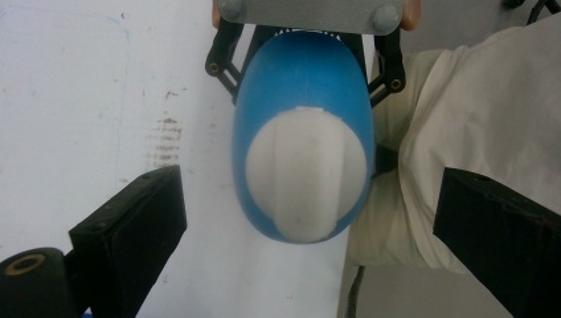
Distance between the cap at (304, 172) and the spot at pixel (39, 53) please

Roughly 446 millimetres in a straight line.

What depth would a depth sensor at the camera report for the cap at (304, 172)?

The cap at (304, 172) sits about 63 millimetres away.

If you stretched a string from the spot at pixel (380, 261) straight to the blue shoulder at (304, 80), how long would it be?

529 millimetres

Could you work out the distance between the spot at pixel (289, 109) and the spot at pixel (60, 31)?

It comes to 421 millimetres.

The blue shoulder at (304, 80) vs the spot at pixel (250, 294), which is nearer the lens?

The blue shoulder at (304, 80) is nearer the lens.

From where this photo was taken, how far away is the spot at pixel (164, 98)?

Depth: 357 millimetres.

What's the range from the camera to the spot at pixel (289, 109)?

Approximately 74 millimetres.

